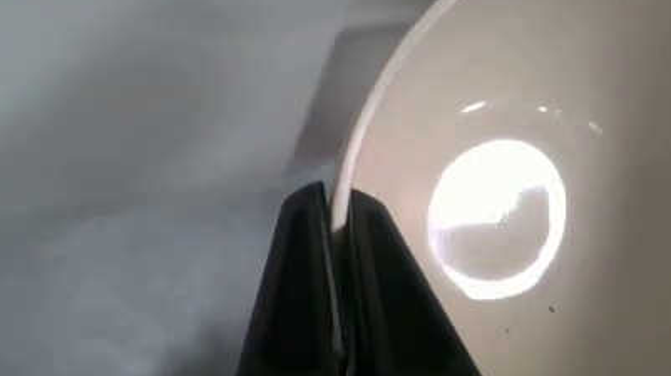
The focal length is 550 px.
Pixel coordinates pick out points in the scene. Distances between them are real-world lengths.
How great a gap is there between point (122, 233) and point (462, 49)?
0.624m

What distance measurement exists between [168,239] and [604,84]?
612 millimetres

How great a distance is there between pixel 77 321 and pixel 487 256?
1.969ft

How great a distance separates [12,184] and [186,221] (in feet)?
0.920

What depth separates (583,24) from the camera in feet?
0.514

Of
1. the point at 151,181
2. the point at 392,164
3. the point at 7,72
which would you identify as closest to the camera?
the point at 392,164

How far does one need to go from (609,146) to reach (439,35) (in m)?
0.079

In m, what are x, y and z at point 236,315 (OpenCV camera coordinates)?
(-0.129, 0.164, 0.690)

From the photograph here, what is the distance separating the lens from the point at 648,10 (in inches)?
5.96

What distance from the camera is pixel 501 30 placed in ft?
0.499

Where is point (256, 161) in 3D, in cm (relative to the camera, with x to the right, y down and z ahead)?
(-8.3, -2.7, 56.9)

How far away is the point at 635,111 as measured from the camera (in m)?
0.174

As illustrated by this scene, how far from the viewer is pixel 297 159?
1.980 ft

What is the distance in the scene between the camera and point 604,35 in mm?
160

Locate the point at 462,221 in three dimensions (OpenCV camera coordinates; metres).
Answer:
(0.041, 0.011, 0.182)

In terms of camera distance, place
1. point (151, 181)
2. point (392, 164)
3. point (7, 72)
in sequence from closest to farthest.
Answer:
point (392, 164) < point (7, 72) < point (151, 181)

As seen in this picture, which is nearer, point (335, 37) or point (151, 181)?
point (335, 37)

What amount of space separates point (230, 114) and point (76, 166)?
13.8 centimetres

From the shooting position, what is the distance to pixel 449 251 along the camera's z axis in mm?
182

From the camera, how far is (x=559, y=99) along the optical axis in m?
0.177

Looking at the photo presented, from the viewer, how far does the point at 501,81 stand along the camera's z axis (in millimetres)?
168

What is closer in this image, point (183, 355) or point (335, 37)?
point (335, 37)

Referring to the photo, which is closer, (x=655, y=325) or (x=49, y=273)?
(x=655, y=325)
